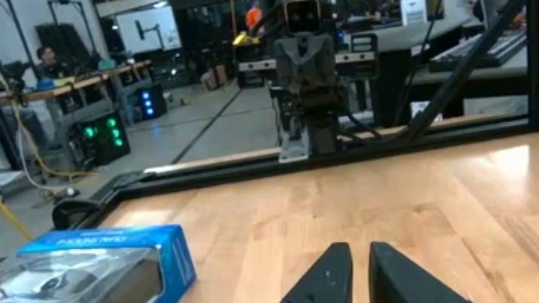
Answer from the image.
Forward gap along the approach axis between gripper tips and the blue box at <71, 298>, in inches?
Roughly 8.2 inches.
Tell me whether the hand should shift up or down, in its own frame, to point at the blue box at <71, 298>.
Go down.
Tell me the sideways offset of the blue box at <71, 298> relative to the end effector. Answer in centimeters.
Looks like 20.7 centimeters to the left.
